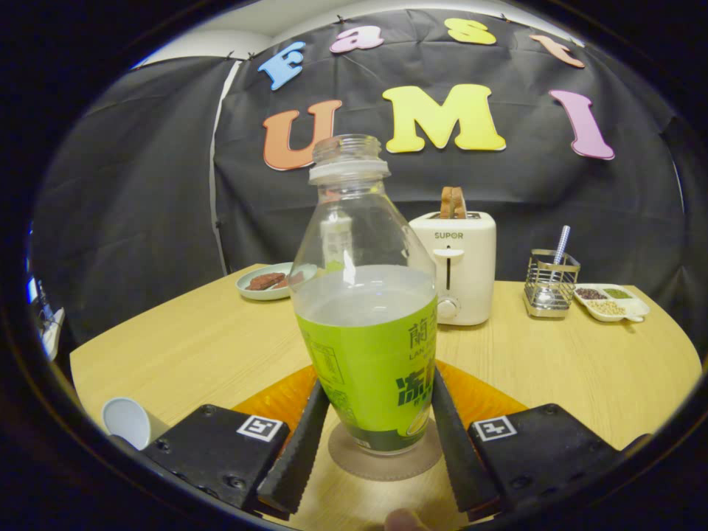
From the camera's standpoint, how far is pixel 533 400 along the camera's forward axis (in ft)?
0.49

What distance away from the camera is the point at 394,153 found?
584 mm

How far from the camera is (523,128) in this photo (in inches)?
16.10

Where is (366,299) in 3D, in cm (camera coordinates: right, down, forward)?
(0.5, 1.4, 8.6)

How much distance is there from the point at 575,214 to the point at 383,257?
69.4 cm

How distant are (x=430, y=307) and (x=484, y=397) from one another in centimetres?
6.3

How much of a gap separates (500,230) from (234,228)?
945 mm

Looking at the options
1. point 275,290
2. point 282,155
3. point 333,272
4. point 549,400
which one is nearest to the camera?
point 333,272

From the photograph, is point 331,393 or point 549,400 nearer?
point 331,393

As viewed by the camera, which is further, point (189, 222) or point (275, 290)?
point (189, 222)

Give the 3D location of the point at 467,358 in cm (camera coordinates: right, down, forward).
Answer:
(13.8, 13.3, 24.8)

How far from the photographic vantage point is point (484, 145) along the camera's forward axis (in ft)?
1.58

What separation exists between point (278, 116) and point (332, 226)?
2.957ft

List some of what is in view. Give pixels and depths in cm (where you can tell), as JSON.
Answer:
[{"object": "bottle", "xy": [364, 309], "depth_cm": 8.6}, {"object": "coaster", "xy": [384, 461]}]

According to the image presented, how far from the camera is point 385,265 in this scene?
0.09m

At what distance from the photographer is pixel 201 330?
36.7 cm

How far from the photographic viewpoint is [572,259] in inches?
10.01

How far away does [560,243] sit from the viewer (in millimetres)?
306
